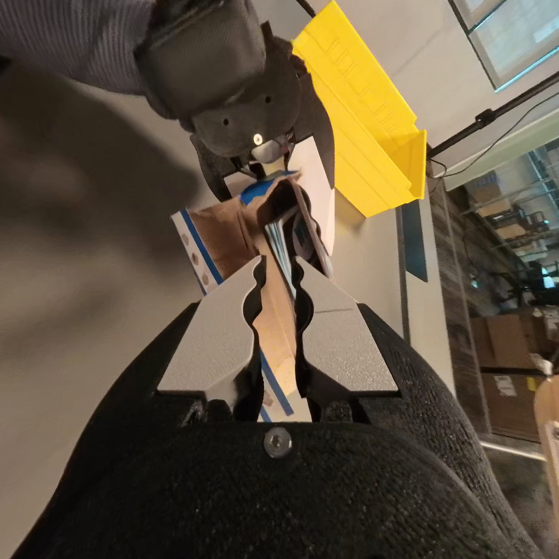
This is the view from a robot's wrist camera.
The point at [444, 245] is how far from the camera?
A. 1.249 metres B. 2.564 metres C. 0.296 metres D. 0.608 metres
B
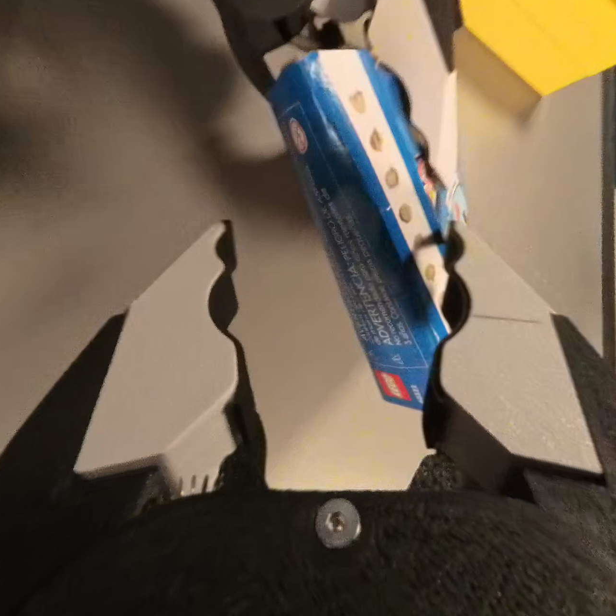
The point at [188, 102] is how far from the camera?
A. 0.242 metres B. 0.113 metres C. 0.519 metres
A
